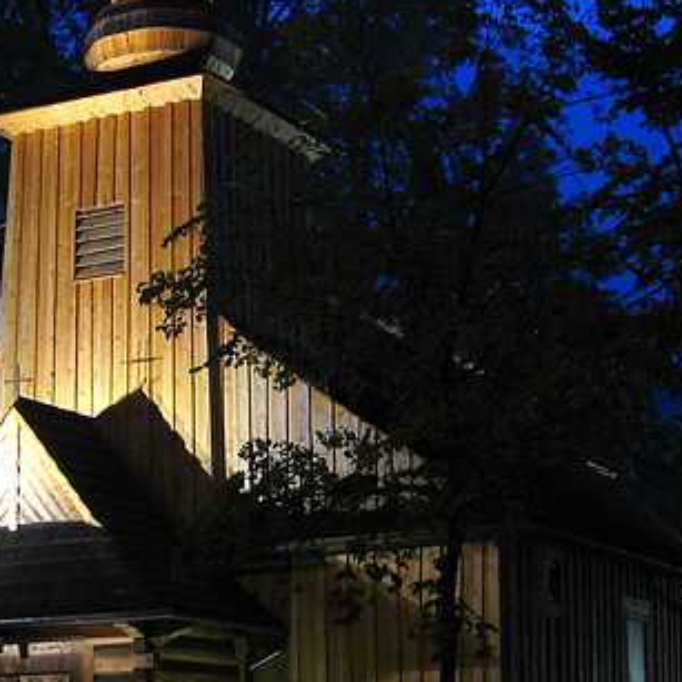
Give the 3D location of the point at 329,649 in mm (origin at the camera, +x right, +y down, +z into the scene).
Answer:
(-136, 3773, 22939)

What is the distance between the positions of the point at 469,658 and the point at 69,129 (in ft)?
31.9

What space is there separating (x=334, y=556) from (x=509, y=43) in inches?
263

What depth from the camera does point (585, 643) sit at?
2443 centimetres

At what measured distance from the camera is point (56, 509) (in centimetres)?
2246

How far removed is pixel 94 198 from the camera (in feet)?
85.8

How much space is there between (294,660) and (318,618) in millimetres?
628

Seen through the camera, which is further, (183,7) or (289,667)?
(183,7)

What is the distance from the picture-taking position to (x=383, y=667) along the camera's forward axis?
73.9ft

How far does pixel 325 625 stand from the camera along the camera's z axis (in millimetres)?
23034

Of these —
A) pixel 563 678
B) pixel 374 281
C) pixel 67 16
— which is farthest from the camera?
pixel 67 16

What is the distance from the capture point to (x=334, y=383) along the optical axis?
21106mm

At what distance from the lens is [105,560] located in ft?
70.2

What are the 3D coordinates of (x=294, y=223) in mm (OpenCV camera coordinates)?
(-517, -1300, 20773)

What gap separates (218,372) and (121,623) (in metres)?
4.80

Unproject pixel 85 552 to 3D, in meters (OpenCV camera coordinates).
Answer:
(-2.97, 2.46, 21.73)

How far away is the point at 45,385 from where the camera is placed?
25939 mm

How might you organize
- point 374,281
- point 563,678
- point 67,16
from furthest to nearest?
point 67,16, point 563,678, point 374,281

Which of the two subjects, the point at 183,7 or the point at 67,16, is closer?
the point at 183,7

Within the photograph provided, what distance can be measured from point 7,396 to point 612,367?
10531 mm

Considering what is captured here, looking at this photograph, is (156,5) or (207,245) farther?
(156,5)

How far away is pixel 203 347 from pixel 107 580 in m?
4.65

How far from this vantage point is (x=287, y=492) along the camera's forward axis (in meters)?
20.3
